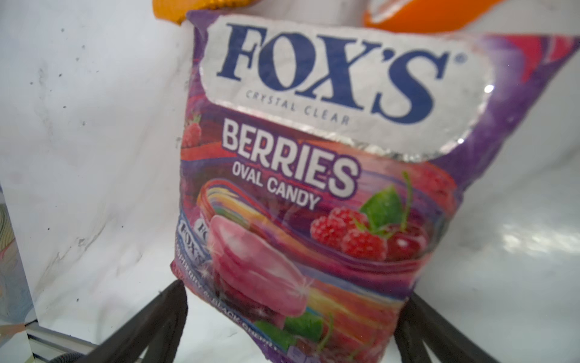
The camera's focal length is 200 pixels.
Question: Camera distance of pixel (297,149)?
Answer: 6.0 centimetres

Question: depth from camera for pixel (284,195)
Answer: 6.4 centimetres

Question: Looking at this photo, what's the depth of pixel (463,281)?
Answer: 8.5 centimetres

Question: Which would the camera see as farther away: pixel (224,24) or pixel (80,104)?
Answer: pixel (80,104)

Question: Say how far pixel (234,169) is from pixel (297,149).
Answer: 2.3 centimetres

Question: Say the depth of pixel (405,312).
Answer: 8.0 centimetres

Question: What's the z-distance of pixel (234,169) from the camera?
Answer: 6.9 centimetres

